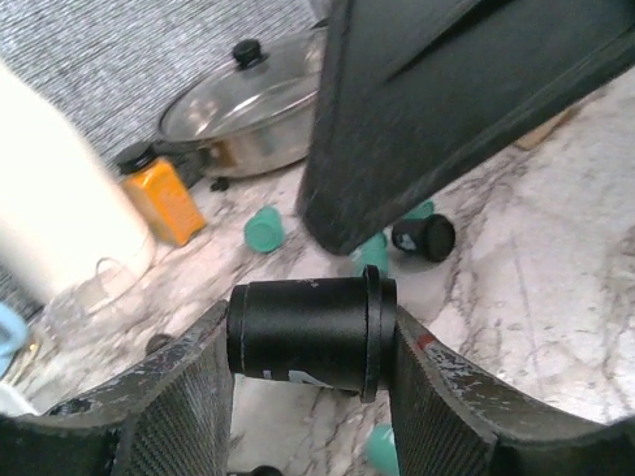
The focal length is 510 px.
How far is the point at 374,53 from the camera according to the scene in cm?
9.5

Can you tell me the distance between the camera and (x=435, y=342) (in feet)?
0.360

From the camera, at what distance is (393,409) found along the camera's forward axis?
128mm

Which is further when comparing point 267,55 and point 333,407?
point 267,55

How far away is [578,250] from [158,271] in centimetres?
38.2

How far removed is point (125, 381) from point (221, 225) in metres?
0.463

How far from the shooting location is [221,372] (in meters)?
0.109

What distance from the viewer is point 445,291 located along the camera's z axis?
359 millimetres

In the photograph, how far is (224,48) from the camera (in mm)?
742

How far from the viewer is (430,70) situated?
0.308ft

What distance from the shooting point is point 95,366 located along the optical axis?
435 millimetres

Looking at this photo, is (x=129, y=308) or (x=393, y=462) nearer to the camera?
(x=393, y=462)

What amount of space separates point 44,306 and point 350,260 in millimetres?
312

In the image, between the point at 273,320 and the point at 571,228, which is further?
the point at 571,228

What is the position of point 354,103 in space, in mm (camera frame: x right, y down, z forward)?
(7, -26, 98)

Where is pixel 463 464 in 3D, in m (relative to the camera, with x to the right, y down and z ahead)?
(0.019, 0.030, 0.066)

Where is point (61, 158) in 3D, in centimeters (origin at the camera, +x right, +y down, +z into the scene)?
(-22.6, -7.0, 45.1)

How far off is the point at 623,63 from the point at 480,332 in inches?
10.23

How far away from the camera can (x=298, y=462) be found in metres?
0.296

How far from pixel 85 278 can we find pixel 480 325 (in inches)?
13.55

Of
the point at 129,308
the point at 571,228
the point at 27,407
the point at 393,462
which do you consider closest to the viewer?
the point at 393,462

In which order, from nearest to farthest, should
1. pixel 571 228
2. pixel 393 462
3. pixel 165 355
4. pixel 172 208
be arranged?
pixel 165 355 < pixel 393 462 < pixel 571 228 < pixel 172 208

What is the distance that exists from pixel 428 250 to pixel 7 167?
347 millimetres
